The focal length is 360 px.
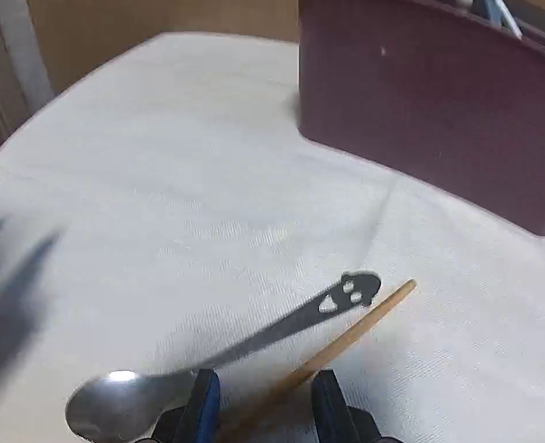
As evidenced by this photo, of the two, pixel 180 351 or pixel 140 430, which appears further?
pixel 180 351

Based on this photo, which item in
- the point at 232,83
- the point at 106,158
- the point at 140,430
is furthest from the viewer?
the point at 232,83

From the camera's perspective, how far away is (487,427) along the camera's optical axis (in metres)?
0.101

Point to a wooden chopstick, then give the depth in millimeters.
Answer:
[337, 343], 128 millimeters

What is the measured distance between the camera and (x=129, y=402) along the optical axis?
0.109 m

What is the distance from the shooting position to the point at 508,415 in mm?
103

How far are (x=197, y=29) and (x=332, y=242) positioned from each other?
35.0 cm

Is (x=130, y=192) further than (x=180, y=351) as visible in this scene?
Yes

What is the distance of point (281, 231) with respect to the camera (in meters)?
0.166

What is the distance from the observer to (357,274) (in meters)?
0.150

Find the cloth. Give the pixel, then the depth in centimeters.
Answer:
[175, 175], 19.5 centimeters

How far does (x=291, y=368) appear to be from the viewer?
0.396 ft

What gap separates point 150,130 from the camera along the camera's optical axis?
0.231 metres

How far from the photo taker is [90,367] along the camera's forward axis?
0.118 meters

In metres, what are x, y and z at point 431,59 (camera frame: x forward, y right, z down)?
(0.147, 0.075, -0.081)

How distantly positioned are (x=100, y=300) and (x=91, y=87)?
242mm

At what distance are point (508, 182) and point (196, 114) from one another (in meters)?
0.203

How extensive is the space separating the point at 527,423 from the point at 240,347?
12.5 centimetres

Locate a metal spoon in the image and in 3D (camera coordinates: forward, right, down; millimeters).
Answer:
(175, 389), at (114, -35, 59)

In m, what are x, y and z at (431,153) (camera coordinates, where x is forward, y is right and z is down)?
(0.182, 0.087, -0.040)
